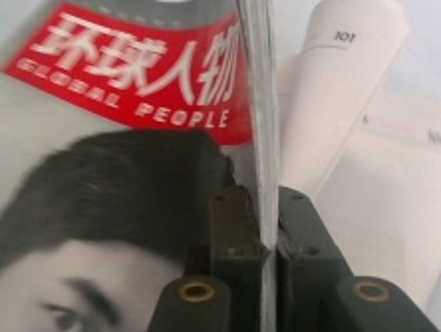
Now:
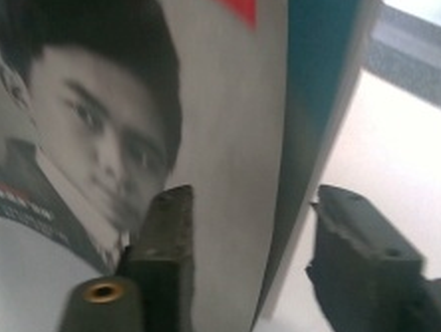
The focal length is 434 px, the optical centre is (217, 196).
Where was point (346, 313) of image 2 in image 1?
on the gripper
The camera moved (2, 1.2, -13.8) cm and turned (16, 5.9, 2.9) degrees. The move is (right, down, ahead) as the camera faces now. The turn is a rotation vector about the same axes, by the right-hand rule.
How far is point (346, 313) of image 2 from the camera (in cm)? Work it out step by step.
Match in image 1: it moves with the camera, so can't triangulate
Depth by eye ≈ 8.3 cm
